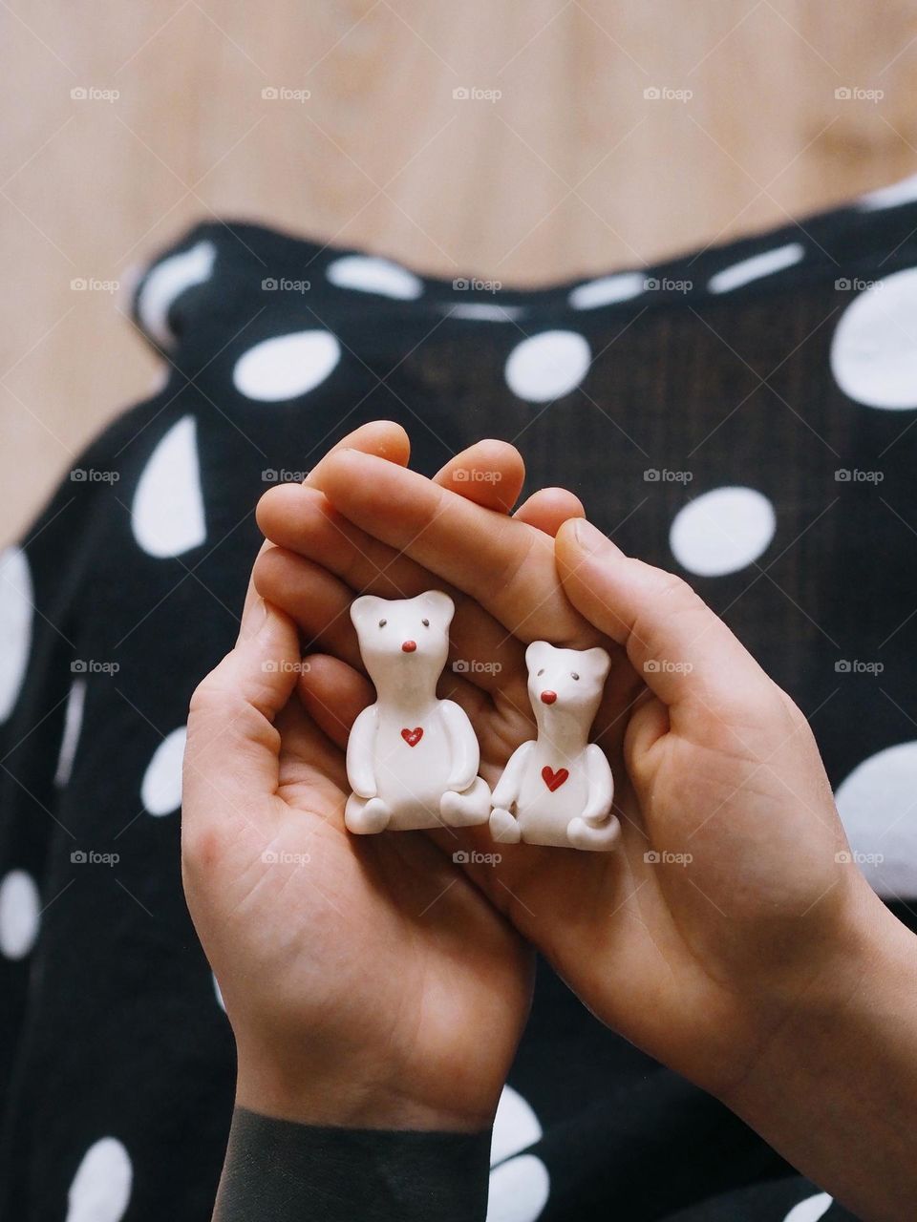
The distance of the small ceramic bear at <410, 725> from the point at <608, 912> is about 2.3 in.
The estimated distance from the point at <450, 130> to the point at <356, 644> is 9.5 in.
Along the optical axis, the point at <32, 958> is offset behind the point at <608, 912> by 4.2 in.
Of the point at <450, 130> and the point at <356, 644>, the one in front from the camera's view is the point at <356, 644>.
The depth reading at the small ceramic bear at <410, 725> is 14.9 in.
